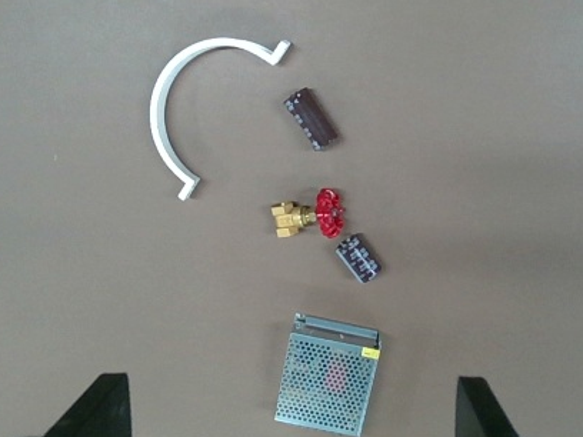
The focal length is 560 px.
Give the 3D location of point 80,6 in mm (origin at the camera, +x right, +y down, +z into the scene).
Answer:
(-222, -224, 588)

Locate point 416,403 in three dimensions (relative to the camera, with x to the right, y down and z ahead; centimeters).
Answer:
(14.7, 21.6, 64.7)

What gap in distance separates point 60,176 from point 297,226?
274 mm

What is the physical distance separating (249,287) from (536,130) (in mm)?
357

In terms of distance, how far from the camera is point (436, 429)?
65.1 cm

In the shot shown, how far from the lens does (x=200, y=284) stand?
25.40 inches

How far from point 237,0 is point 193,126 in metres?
0.140

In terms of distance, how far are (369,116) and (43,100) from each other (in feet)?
1.166

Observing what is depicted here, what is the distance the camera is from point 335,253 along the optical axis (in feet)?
2.025

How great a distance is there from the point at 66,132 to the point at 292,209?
264 mm

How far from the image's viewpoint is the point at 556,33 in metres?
0.535

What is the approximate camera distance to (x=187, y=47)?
0.583 m

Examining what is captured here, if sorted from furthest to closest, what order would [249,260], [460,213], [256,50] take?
1. [249,260]
2. [460,213]
3. [256,50]

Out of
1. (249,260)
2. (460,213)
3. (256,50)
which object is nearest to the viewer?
(256,50)

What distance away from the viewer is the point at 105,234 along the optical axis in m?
0.644

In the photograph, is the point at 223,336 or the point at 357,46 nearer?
the point at 357,46

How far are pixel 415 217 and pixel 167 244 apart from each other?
0.279m

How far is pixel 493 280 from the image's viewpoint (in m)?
0.602

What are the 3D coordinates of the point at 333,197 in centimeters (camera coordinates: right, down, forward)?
(4.4, -2.2, 57.6)

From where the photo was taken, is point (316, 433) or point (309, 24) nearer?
point (309, 24)

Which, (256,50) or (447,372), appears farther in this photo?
(447,372)

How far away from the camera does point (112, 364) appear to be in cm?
68.2

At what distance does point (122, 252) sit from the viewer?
0.647 meters
